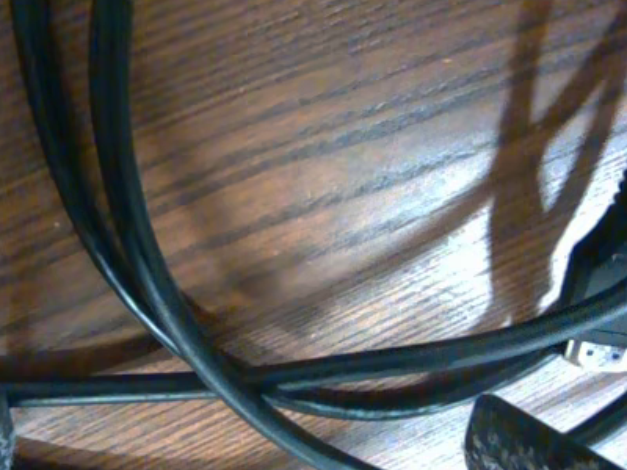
In the actual world, the surface at (57, 397) is how far from the surface at (13, 71), in cm? Digits only.
Answer:
6.1
What distance separates the surface at (57, 397) from the camera, in cm? Digits only.
Answer:
9.4
Need to know how much deeper the surface at (359, 190) is than the surface at (13, 71). Report lengths in cm. Digits only.
Answer:
3.0
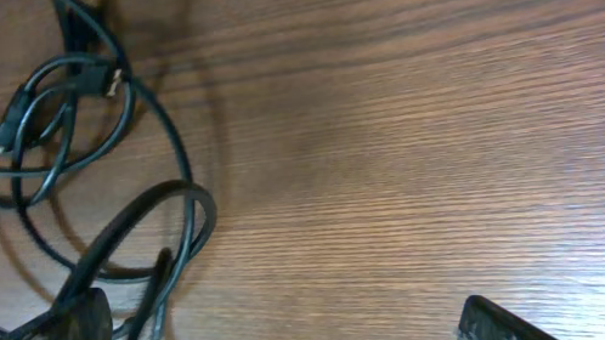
In the actual world, the surface at (412, 114) is how far from the surface at (69, 83), in cm? Digits only.
Answer:
18.8
What distance separates the surface at (69, 83) from the camera, in cm? Digits only.
Answer:
22.0
Need to know how much deeper the surface at (220, 63) is than the surface at (502, 163). Report lengths in cm. Digits only.
Answer:
3.5
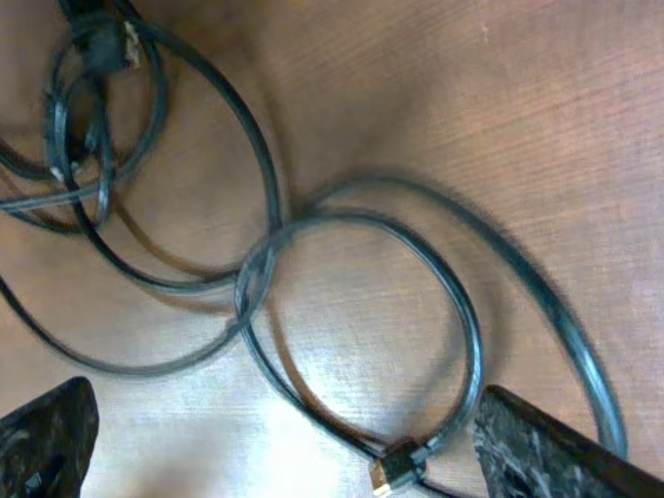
In the actual world, the surface at (472, 187) is how far from the surface at (222, 43), in cm? Digits only.
Answer:
11.7
What distance separates the surface at (217, 104) from the camera, in cm? Digits only.
Answer:
19.4
Need to know how much deeper the surface at (375, 72) is than the surface at (493, 396). Report lengths in cm. Digits only.
Answer:
6.5
